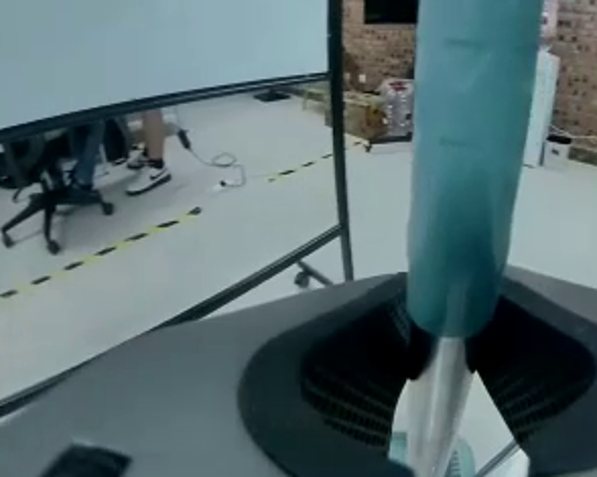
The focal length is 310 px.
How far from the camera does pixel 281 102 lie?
3792 millimetres

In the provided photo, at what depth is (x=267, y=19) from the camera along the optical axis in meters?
0.509

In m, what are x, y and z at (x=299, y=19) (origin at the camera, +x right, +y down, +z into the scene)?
(-0.031, -0.431, 0.540)

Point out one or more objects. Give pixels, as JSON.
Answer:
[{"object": "teal broom handle", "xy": [476, 15]}]

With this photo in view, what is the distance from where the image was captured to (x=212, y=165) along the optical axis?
7.631 feet

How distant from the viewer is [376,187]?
186.3cm

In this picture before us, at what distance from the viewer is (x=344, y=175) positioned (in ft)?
2.691

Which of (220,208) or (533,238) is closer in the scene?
(533,238)

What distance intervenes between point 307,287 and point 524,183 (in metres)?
1.506

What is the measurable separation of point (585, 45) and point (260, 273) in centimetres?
247.6

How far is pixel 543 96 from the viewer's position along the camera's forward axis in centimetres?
143.5

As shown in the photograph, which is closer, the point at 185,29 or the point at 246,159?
the point at 185,29

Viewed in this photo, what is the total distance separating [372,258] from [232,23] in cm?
111.0

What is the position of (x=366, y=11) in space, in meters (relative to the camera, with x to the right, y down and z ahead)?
(0.383, -1.653, 1.843)

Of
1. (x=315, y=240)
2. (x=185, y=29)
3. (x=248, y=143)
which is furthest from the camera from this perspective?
(x=248, y=143)

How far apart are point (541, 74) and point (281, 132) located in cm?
226.7

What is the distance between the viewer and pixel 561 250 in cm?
112.9

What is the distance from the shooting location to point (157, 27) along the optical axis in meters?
0.431
